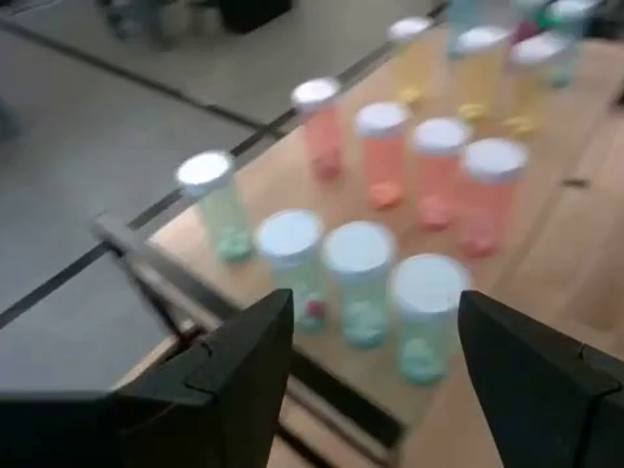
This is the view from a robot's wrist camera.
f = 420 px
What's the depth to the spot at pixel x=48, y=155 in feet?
7.6
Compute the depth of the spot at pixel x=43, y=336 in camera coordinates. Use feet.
5.0
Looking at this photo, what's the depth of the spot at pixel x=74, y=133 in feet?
8.0
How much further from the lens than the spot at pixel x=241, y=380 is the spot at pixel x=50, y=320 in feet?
4.9
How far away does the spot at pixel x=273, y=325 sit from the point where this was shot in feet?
0.3
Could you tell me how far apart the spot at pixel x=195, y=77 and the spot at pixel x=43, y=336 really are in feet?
5.9
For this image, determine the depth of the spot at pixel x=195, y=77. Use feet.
8.9
